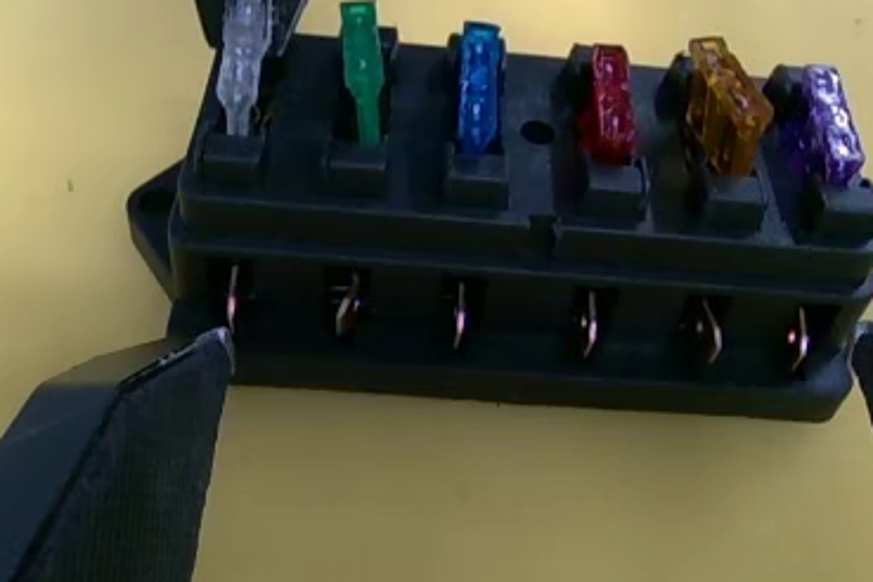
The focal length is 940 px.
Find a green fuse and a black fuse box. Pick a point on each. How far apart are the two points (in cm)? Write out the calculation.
Green fuse: pixel (360, 17), depth ≈ 11.9 cm
Black fuse box: pixel (516, 273), depth ≈ 12.0 cm
Offset in the image plane ≈ 3.8 cm
Depth offset = 12.0 - 11.9 = 0.1 cm
Distance = sqrt(offset in the image plane^2 + depth offset^2) = sqrt(3.8^2 + 0.1^2) = 3.8 cm
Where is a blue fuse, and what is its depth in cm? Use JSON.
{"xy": [481, 76], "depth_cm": 12.3}
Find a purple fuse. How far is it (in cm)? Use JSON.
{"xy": [833, 138], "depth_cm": 12.4}
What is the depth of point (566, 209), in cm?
12.0
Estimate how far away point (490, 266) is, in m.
0.12
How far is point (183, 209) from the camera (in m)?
0.12
